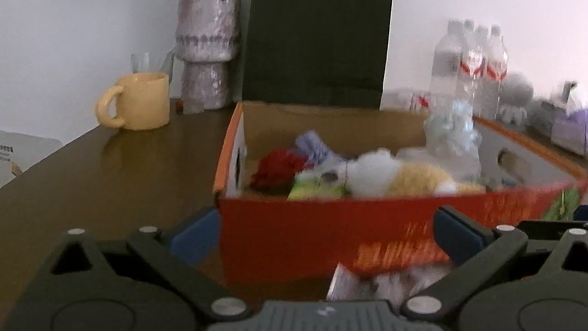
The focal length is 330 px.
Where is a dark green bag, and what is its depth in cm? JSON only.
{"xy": [321, 9], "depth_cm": 57.0}
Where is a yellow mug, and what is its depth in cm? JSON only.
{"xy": [142, 94], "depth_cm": 45.5}
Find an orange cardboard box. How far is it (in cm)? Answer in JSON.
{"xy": [271, 237], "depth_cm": 19.6}
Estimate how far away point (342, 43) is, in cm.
58.4
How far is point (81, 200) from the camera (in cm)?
26.7
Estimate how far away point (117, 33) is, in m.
0.665
